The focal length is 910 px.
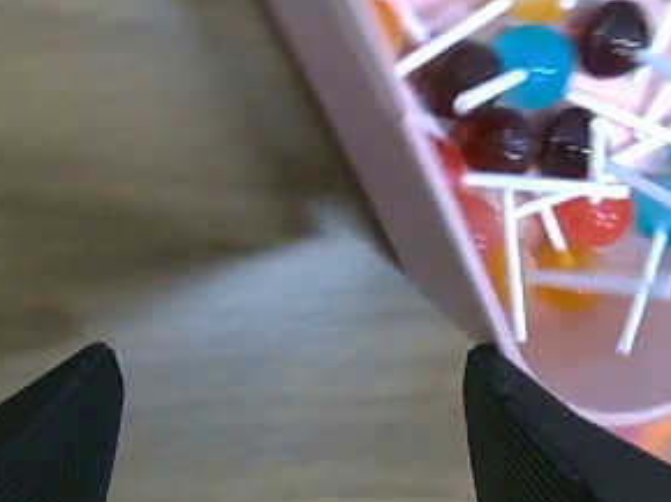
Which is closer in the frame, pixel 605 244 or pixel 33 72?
pixel 33 72

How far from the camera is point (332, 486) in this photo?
0.196 meters

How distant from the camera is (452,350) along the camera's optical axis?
19.6cm

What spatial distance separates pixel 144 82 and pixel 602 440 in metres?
0.091

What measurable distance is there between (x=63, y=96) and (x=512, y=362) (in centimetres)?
8.3

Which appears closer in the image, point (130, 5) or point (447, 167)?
point (130, 5)

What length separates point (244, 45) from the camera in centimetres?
15.2

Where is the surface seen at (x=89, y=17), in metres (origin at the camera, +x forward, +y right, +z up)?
(0.140, -0.038, 0.036)

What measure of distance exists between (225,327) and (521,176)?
61mm

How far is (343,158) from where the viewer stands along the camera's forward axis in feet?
0.550

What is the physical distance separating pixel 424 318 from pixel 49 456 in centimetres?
9.6

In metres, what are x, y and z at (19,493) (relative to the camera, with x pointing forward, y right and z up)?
(0.099, -0.035, -0.027)

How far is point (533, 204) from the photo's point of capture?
168 mm

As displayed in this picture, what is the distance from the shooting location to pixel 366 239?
6.95 inches

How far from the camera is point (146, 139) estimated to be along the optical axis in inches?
5.95

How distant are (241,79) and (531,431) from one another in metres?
0.081

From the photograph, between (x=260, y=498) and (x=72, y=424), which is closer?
(x=72, y=424)

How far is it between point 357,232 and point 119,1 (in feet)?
0.203

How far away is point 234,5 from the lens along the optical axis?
149mm

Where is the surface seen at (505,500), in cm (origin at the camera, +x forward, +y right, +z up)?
(11.3, 2.1, -3.1)

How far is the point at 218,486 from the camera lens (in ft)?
0.604

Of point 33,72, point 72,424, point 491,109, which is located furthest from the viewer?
point 491,109

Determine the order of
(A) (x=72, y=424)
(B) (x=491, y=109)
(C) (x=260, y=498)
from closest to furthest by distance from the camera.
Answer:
(A) (x=72, y=424) → (B) (x=491, y=109) → (C) (x=260, y=498)
